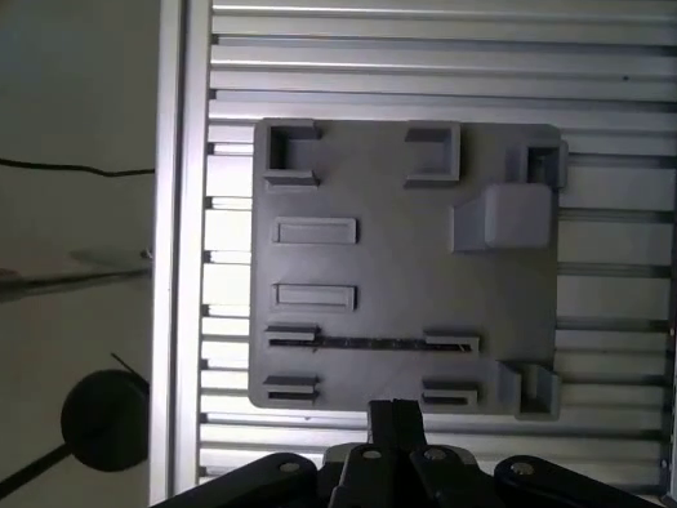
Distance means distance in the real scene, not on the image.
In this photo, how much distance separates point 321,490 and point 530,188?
0.16m

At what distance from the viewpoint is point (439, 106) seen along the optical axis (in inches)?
14.37

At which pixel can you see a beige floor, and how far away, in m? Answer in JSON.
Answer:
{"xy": [56, 78], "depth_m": 1.190}

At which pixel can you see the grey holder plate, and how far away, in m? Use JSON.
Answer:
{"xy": [377, 181], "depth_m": 0.360}

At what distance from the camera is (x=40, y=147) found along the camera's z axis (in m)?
1.20

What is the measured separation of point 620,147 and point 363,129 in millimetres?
185

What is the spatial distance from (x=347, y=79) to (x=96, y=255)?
100.9cm

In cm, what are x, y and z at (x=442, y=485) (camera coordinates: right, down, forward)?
(2.1, 4.6, 10.0)

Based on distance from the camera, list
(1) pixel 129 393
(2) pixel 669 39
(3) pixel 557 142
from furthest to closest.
(1) pixel 129 393
(2) pixel 669 39
(3) pixel 557 142

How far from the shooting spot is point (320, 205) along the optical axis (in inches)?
14.24

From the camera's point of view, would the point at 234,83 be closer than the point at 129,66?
Yes

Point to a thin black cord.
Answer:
(43, 166)

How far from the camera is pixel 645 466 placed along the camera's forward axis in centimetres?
35.8

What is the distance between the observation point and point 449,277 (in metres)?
0.36

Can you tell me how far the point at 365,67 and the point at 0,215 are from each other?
3.836 feet

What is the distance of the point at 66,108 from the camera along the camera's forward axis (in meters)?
1.19

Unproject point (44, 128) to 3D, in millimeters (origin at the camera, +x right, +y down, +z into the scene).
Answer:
(-681, -291, 1194)

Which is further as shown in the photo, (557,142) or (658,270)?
(658,270)

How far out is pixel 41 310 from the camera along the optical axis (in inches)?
47.38

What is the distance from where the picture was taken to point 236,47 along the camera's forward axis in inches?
14.74
